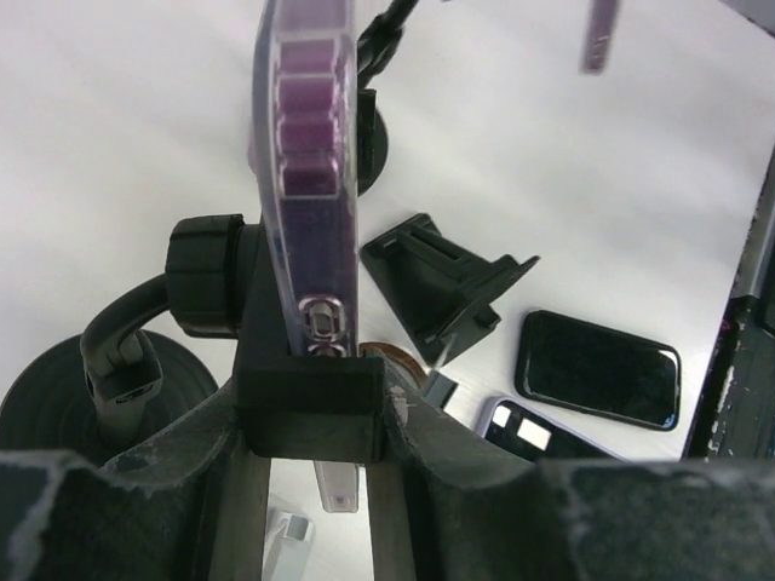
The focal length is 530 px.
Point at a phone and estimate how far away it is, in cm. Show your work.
Pixel: (592, 369)
Edge pixels: (590, 413), (611, 329)
Size in pixels = sqrt((611 - 590)^2 + (413 - 329)^2) = 87 px
Actual size ≈ 7.5 cm
Distance from the camera = focal length * actual size / size in pixels = 530 * 7.5 / 87 = 45.7 cm
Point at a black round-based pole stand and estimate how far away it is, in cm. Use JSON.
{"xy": [46, 412], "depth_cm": 24.5}
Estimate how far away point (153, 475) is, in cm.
6.6
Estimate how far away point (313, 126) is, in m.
0.066
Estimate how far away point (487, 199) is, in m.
0.457
